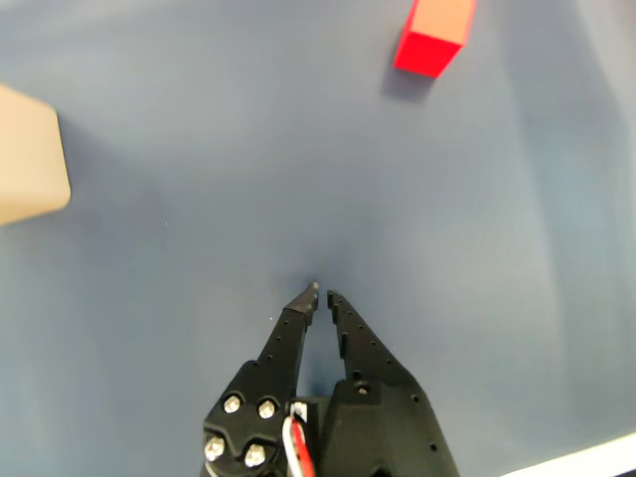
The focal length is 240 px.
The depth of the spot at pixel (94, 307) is 16.9 centimeters.
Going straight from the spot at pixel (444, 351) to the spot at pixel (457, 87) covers 17.2 centimeters.
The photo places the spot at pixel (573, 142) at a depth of 15.6 centimeters.
